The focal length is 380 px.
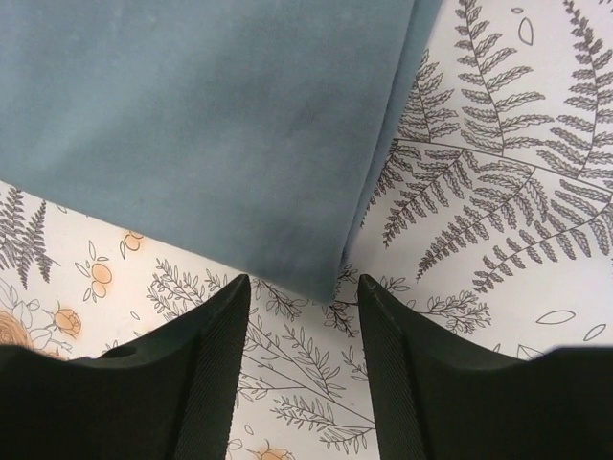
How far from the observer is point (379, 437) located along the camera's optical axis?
0.105m

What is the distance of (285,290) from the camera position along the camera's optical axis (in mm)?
166

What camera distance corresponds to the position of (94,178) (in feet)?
0.581

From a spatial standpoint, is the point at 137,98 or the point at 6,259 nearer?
the point at 137,98

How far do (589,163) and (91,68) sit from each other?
197mm

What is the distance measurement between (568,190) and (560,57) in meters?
0.043

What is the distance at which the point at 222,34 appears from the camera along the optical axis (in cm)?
14.0

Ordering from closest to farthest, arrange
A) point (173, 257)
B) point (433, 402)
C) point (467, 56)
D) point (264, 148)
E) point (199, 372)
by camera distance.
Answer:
point (433, 402), point (199, 372), point (467, 56), point (264, 148), point (173, 257)

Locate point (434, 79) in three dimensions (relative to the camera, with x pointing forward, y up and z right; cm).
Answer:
(13.0, 5.4, 4.4)

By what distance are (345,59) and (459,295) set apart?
97 millimetres

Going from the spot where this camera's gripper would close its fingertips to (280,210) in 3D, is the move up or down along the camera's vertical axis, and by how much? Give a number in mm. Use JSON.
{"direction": "up", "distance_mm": 29}

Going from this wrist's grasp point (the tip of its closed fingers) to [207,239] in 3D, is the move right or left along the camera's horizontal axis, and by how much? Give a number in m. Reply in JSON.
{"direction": "left", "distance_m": 0.043}

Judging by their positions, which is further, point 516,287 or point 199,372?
point 516,287

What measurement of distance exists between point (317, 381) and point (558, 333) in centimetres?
10.0

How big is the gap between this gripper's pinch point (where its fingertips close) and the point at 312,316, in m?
0.024

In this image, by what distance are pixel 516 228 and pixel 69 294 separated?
0.223 meters

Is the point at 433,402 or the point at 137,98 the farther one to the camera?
the point at 137,98

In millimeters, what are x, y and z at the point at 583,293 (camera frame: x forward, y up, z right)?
(132, -21, 98)

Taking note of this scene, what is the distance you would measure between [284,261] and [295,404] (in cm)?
7.3

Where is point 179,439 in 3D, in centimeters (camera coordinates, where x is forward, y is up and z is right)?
(7.0, -3.8, -2.4)

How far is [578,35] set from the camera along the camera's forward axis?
115mm

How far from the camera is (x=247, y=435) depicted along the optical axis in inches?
7.62

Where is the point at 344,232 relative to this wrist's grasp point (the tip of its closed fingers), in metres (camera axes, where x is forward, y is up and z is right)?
(0.001, 0.020, 0.016)

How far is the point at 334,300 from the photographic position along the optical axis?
161 mm

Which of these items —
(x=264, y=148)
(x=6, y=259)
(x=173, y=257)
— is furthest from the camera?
(x=6, y=259)

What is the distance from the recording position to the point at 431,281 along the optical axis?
14.7cm

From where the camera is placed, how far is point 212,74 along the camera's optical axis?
5.73 inches
